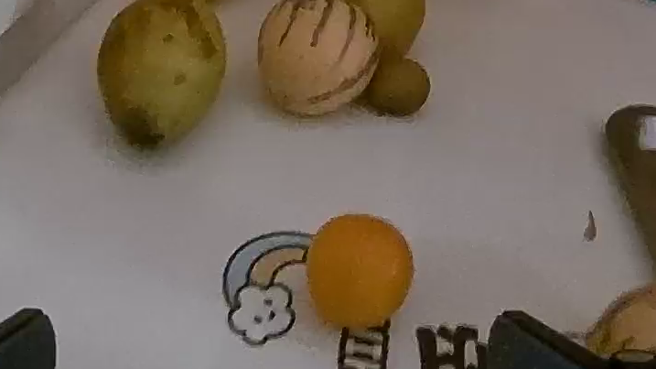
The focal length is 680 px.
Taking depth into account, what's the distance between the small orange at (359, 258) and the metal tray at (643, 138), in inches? 8.1 in
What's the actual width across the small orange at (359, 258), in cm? 3.2 cm
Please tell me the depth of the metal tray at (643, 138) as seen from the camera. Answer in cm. 30.9 cm
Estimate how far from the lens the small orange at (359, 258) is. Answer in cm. 19.3 cm
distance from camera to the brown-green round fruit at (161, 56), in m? 0.247 m
